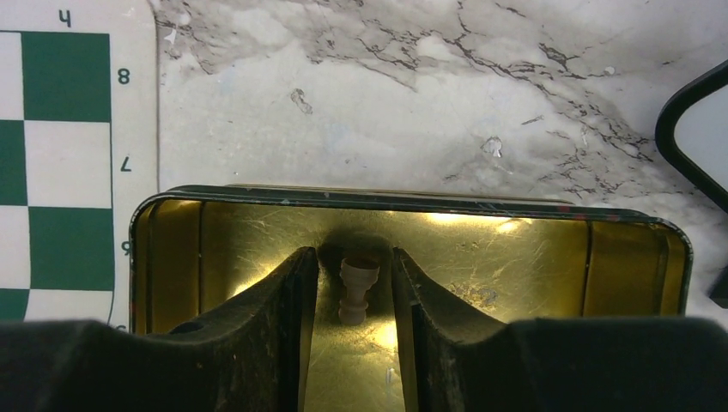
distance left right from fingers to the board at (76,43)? Close to 11.7 centimetres to the left.
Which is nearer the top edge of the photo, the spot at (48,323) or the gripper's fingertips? The gripper's fingertips are closer to the top edge than the spot at (48,323).
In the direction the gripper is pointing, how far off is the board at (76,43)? It's 7.3 centimetres.
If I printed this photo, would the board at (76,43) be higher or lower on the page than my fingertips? The board at (76,43) is higher in the photo.
